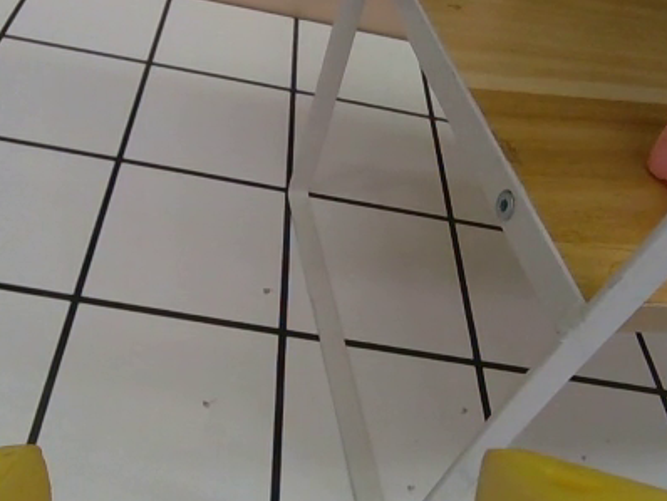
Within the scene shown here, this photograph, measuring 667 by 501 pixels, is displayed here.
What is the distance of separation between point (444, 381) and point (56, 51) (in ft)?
1.04

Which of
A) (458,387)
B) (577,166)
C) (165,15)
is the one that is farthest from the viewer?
(165,15)

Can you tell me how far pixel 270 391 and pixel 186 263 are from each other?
8.0 centimetres

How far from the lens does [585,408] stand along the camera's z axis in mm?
343

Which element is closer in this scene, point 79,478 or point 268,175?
point 79,478

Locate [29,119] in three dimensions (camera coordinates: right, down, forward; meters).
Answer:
(-0.178, -0.077, 0.369)

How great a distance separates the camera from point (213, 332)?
0.31 m

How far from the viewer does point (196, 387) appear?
0.29 metres

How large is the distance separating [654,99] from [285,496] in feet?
0.65

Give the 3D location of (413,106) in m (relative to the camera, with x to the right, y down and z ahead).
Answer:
(0.055, -0.102, 0.478)

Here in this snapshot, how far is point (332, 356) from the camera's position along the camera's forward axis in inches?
12.59

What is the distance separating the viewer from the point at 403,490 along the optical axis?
28.7 cm

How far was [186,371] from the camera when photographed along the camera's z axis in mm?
293

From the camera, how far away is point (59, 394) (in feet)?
0.88

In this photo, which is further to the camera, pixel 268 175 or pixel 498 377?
pixel 268 175

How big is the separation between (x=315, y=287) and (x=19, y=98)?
0.21m

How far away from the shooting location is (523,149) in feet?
0.61

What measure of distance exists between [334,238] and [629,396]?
17.0cm

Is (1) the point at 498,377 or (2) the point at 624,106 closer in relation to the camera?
(2) the point at 624,106

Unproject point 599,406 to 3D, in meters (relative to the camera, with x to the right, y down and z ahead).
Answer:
(0.130, 0.077, 0.346)

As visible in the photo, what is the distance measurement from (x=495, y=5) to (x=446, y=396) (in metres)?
0.18

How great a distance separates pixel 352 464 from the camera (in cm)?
28.7

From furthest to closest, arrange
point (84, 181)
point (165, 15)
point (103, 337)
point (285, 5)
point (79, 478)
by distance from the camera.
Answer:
1. point (285, 5)
2. point (165, 15)
3. point (84, 181)
4. point (103, 337)
5. point (79, 478)
